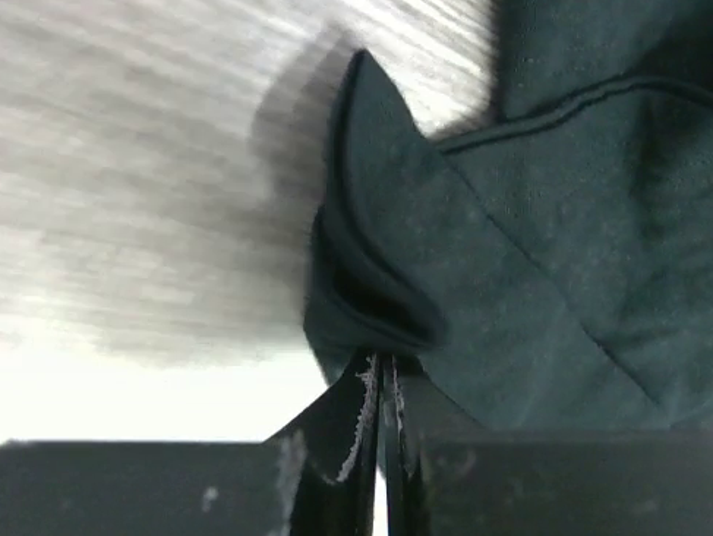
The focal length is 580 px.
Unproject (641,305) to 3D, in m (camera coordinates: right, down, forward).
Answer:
(0.098, 0.013, 0.191)

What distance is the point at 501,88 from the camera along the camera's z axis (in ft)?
0.45

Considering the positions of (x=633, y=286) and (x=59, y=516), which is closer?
(x=59, y=516)

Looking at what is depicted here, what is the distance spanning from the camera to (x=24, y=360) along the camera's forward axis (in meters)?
0.12

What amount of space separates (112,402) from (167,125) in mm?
66

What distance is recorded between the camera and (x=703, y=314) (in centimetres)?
19.4

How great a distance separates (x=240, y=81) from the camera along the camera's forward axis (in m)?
0.11

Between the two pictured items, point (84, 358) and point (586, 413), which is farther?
point (586, 413)

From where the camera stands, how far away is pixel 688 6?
14.7 cm

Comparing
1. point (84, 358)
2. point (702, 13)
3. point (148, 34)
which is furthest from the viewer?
point (702, 13)

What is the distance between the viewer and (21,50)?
0.317 feet

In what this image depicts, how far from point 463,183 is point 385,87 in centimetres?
3.5

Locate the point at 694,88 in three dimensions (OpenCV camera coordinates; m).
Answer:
(0.089, -0.047, 0.145)

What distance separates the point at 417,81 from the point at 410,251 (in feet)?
0.14

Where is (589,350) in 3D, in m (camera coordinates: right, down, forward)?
(0.082, 0.029, 0.195)

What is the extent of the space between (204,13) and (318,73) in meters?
0.02

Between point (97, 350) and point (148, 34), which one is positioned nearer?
point (148, 34)

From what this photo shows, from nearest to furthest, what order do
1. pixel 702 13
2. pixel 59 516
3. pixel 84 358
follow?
pixel 59 516 < pixel 84 358 < pixel 702 13

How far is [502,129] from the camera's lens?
0.14 m

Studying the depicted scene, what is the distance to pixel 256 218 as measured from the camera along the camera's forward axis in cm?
12.8

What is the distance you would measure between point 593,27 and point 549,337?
0.09 m

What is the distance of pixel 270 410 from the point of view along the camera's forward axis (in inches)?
6.15

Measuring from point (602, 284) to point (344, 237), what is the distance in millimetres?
97
